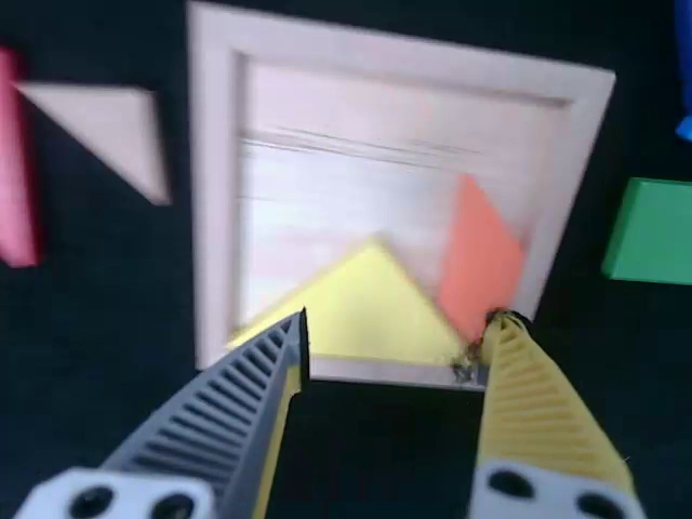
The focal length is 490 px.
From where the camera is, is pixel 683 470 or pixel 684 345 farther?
pixel 683 470

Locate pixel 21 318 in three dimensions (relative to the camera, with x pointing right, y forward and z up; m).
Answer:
(-0.112, 0.176, -0.023)

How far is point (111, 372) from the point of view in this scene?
0.19m

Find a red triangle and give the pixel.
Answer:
(13, 162)

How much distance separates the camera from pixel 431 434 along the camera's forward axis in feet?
0.66

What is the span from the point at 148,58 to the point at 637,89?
0.462 ft

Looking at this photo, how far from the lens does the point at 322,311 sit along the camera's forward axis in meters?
0.17

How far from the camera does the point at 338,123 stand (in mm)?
146

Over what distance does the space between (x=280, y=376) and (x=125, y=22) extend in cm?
10.5

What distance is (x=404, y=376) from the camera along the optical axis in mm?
187

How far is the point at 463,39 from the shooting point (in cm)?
13.7

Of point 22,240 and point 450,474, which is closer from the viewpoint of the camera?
point 22,240

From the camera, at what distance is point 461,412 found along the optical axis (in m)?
0.20

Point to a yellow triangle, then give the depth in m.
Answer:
(358, 308), 0.174 m

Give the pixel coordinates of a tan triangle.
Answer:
(107, 123)

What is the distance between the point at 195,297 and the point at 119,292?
26 millimetres

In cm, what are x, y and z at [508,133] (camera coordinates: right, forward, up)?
(5.2, 14.8, 3.6)

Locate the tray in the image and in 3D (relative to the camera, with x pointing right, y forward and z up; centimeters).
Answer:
[216, 196], at (-3.7, 15.6, 1.8)

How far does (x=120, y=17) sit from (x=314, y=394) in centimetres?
14.2

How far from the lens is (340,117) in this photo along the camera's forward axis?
146 mm

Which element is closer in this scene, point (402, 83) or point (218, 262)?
point (402, 83)
